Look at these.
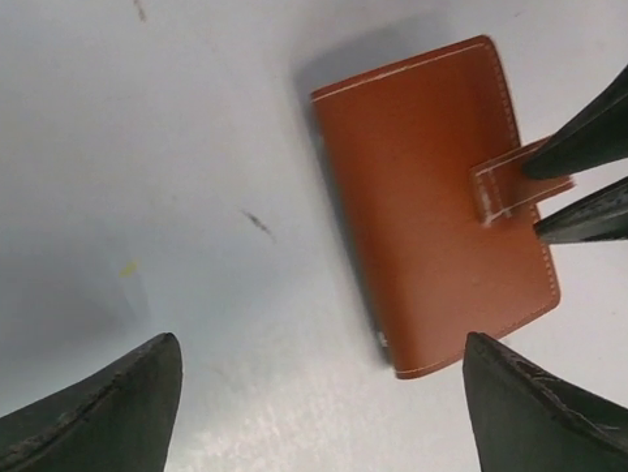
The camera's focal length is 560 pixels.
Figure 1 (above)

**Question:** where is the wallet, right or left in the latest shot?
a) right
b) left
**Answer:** a

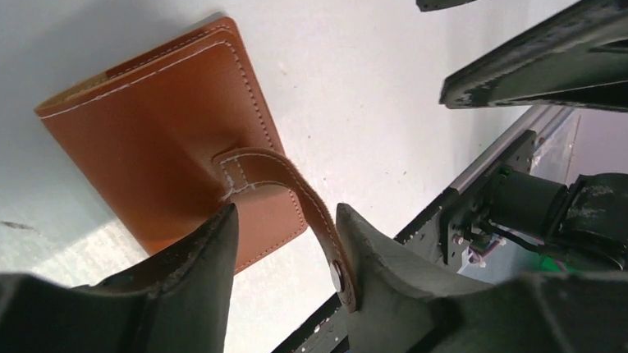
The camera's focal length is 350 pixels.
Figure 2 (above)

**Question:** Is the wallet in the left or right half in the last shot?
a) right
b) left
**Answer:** b

